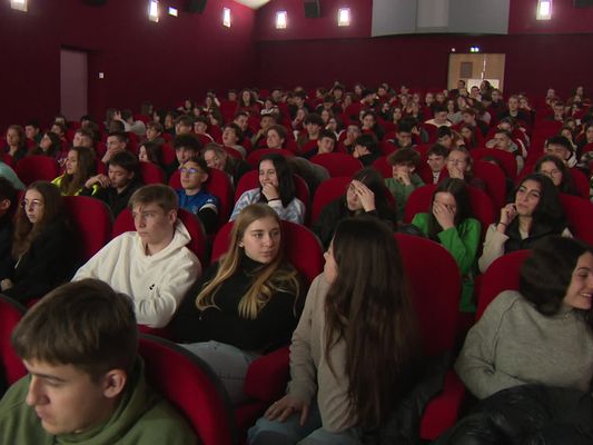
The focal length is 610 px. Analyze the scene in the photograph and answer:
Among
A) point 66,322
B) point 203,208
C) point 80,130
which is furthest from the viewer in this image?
point 80,130

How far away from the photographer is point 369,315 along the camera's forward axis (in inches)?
69.6

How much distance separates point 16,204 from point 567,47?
1591 cm

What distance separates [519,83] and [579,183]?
13570 mm

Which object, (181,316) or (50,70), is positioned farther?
(50,70)

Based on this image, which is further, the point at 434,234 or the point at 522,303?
the point at 434,234

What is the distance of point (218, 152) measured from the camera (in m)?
4.86

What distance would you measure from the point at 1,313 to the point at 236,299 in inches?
34.8

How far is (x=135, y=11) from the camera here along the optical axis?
41.5 ft

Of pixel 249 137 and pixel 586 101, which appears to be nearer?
pixel 249 137

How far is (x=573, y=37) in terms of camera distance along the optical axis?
52.1 ft

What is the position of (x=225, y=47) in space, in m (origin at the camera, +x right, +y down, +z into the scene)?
(-1.94, -4.77, 16.61)

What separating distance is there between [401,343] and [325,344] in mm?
226

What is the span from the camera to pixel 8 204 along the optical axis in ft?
11.1

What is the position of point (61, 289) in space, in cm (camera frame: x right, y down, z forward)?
(-50, 14, 129)

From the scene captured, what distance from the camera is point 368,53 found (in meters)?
17.6

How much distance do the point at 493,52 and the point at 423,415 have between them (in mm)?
16427

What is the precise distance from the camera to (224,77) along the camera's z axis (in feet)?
55.0

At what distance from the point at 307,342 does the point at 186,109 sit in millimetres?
10642

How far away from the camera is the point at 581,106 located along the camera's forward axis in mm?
12509

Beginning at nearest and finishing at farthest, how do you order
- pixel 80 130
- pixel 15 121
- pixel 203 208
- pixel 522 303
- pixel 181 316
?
pixel 522 303 → pixel 181 316 → pixel 203 208 → pixel 80 130 → pixel 15 121

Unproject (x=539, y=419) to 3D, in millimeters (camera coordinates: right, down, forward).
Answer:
(609, 495, 1524)

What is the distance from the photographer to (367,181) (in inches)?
137
